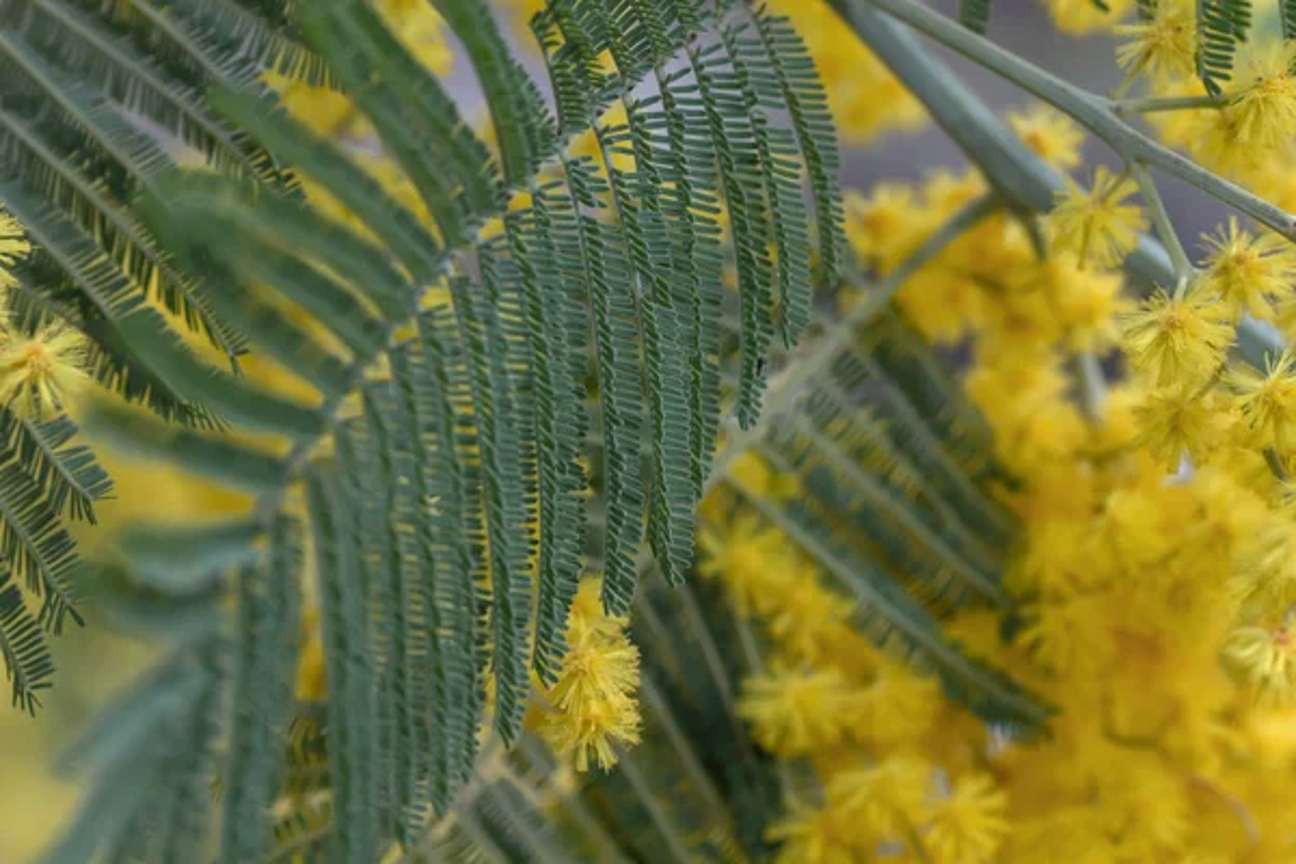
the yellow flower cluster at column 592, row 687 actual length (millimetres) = 12
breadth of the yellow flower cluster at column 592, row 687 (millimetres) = 6
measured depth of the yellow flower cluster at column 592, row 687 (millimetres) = 134
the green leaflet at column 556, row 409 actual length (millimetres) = 30
